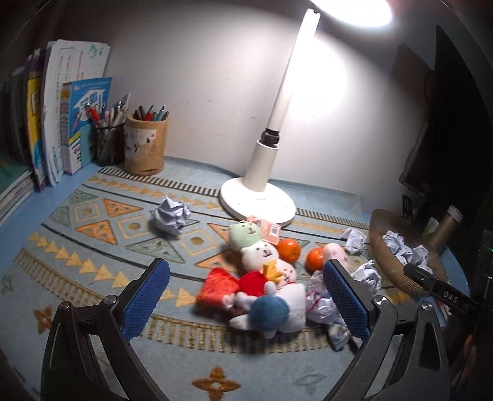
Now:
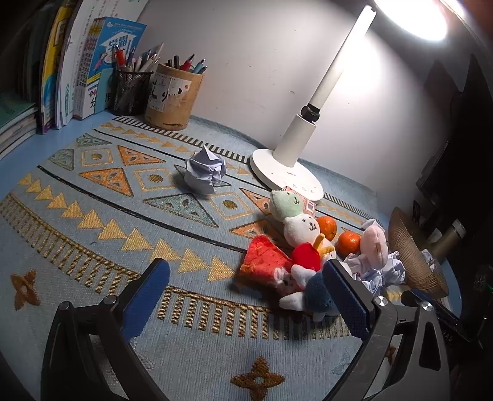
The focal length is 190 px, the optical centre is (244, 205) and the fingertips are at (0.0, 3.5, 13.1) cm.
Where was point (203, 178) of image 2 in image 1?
[169, 224]
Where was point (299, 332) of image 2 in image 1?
[256, 347]
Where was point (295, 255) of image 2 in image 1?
[241, 284]
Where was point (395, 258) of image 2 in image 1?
[368, 269]
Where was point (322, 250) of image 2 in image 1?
[272, 276]
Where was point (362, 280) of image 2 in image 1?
[321, 297]
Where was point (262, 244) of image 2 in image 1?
[219, 274]
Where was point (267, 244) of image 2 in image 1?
[223, 274]
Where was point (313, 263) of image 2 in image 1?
[258, 289]
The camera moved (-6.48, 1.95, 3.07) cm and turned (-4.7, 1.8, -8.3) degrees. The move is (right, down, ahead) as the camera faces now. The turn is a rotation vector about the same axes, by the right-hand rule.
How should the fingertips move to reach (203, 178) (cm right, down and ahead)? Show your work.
In image 1: (169, 224)
Lens distortion: too large to triangulate
Estimated depth ≈ 21.0 cm
Right of the camera = (x - centre x) · depth / focal length = (203 - 244) · 21.0 / 190 = -4.5 cm
Down from the camera = (y - centre y) · depth / focal length = (178 - 205) · 21.0 / 190 = -3.0 cm
Offset = (right, down, depth) - fingertips = (-4.5, -3.0, 21.0) - (0.0, 3.5, 13.1) = (-4.5, -6.5, 7.9) cm
Between the fingers? no
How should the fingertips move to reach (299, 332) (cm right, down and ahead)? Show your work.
In image 1: (256, 347)
Lens distortion: too large to triangulate
Estimated depth ≈ 14.2 cm
Right of the camera ≈ 5.2 cm
Down from the camera ≈ 11.8 cm
Offset = (right, down, depth) - fingertips = (5.2, 11.8, 14.2) - (0.0, 3.5, 13.1) = (5.2, 8.3, 1.1) cm
Between the fingers? no
